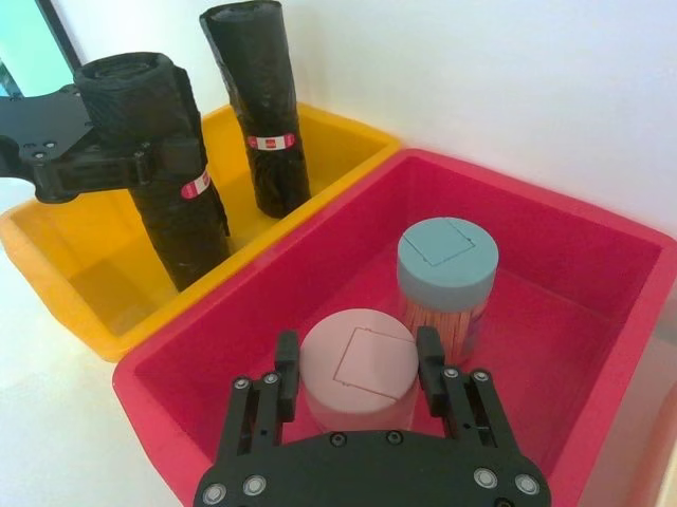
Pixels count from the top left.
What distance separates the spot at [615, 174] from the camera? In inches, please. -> 9.3 in
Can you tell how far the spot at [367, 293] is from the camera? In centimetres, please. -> 28.7 cm
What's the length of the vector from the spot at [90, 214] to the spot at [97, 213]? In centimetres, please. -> 0.5 cm
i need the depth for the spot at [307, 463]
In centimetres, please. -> 9.7 cm
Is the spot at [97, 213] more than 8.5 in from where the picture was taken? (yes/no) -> yes
